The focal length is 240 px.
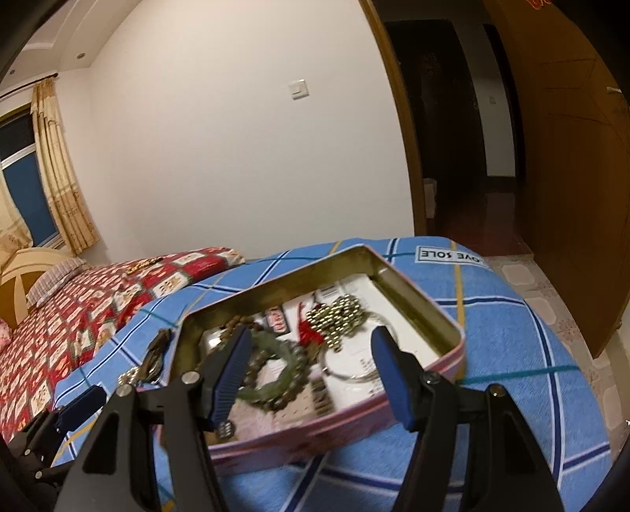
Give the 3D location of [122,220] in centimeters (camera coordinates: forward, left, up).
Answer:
(181.1, 180.8, 47.4)

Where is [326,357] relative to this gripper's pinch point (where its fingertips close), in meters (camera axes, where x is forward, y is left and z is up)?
(0.057, -0.014, -0.035)

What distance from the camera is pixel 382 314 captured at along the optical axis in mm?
201

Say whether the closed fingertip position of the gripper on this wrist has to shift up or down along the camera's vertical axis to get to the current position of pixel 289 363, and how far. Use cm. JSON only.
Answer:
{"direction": "down", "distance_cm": 3.7}

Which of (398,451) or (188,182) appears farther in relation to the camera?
(188,182)

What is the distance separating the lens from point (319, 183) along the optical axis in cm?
123.1

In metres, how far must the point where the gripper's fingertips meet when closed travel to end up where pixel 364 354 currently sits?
0.07

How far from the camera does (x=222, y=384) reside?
0.243 feet

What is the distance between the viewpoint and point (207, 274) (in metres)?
0.49

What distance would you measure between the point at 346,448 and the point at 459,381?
0.09 m

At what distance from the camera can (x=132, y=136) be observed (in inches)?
52.94

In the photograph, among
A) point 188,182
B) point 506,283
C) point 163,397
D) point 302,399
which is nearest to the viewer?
point 163,397

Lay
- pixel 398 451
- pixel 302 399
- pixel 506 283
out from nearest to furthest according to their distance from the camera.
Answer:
1. pixel 398 451
2. pixel 302 399
3. pixel 506 283

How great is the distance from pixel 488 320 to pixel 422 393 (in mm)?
141

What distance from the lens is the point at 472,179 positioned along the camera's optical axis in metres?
2.19

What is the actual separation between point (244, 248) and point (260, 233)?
0.645ft

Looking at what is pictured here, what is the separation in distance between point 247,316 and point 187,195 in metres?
1.62

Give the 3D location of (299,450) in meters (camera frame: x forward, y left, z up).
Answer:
(0.111, 0.005, -0.105)

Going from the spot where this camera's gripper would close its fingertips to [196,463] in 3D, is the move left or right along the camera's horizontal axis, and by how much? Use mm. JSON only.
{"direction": "left", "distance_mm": 28}

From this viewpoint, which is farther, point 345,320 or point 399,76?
point 399,76

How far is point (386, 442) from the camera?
116mm

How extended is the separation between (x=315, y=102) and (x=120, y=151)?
1.76m

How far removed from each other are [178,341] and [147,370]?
0.272 feet

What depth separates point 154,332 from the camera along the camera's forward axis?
27.8 cm

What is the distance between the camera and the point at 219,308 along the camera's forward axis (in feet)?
0.76

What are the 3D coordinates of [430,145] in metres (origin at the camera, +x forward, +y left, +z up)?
(2.156, -1.359, 1.359)

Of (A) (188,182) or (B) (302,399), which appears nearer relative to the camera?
(B) (302,399)
